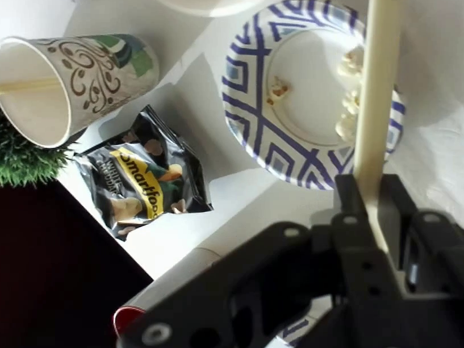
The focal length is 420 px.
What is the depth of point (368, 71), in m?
0.151
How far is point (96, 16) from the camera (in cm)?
42.2
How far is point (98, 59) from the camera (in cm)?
34.7
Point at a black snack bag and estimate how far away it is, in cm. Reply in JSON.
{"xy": [141, 169], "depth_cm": 45.0}
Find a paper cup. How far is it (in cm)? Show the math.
Position in the image: (100, 66)
Edge pixels: (73, 37), (76, 133)
Span in pixels = √((76 − 73)² + (133 − 37)²) = 96 px
Actual span ≈ 8.0 cm
Distance = focal length × actual span ÷ span in pixels = 420 × 8.0 ÷ 96 = 35.0 cm
